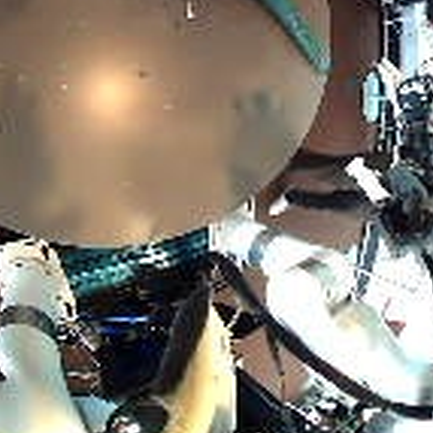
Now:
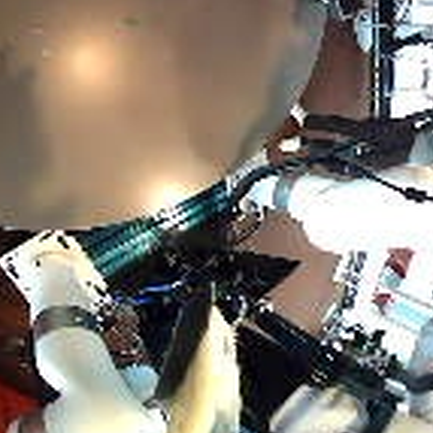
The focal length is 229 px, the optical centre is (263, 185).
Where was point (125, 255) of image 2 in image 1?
[99, 280]
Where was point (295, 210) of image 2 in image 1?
[268, 267]
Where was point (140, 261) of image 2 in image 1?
[113, 289]
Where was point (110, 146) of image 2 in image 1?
[105, 177]
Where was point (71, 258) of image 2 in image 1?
[48, 269]
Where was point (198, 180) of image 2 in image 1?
[184, 221]
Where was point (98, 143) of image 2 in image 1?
[95, 172]
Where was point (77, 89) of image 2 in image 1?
[86, 121]
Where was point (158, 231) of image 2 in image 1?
[136, 265]
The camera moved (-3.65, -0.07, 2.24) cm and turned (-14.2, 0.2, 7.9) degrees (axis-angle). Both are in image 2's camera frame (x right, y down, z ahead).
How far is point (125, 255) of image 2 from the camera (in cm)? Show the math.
In image 1: (99, 280)
Lens distortion: too large to triangulate
Estimated depth ≈ 37.8 cm
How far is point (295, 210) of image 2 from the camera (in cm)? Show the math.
In image 1: (268, 267)
Lens distortion: small
Without the rotation = (268, 267) rotated by (14.2, -0.2, -7.9) degrees = (274, 206)
Shift in x = 274 - 295 = -21 px
Pixels from centre = 274 - 263 = 11 px
Depth = (focal length · move right - pixels from centre · move ahead) / shift = (229 · (-3.65) - 11 · 2.24) / (-21) = (-835.85 - 24.64) / (-21) = -860.49 / (-21) = 41.0 cm
